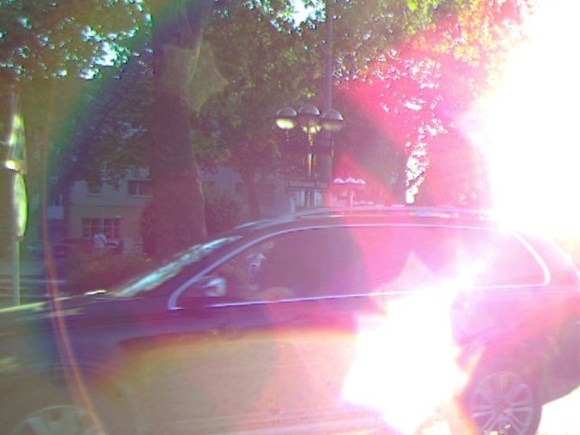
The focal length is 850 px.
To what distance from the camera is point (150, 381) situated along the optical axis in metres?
5.60

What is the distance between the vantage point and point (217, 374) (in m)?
5.65

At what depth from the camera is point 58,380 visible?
529cm

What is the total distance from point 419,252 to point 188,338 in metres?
1.69

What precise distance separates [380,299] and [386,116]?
150 feet

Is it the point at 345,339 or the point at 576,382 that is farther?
the point at 576,382

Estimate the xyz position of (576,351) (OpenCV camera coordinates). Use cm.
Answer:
(225, 103, 645)

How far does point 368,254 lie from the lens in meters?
7.08

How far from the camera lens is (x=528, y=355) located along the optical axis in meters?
6.01

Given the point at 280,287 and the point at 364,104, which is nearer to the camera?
the point at 280,287

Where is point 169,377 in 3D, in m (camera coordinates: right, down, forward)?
(-0.71, 0.95, 5.55)

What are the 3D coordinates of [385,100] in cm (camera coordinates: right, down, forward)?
(566, -662, 5033)

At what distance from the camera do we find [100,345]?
5331 mm

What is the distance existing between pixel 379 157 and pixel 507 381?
43.1m

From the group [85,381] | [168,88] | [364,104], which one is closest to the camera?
[85,381]

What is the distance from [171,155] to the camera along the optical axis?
14471mm

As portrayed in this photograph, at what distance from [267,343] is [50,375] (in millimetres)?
1246

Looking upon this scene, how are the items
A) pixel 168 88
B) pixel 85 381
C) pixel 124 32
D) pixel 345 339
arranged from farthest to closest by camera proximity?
pixel 124 32
pixel 168 88
pixel 345 339
pixel 85 381

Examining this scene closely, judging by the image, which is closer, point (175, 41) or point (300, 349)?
point (300, 349)

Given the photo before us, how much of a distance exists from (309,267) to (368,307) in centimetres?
49

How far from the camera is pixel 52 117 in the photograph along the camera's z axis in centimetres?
5524

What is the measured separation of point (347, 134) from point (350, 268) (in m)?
44.7

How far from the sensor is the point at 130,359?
17.4 feet
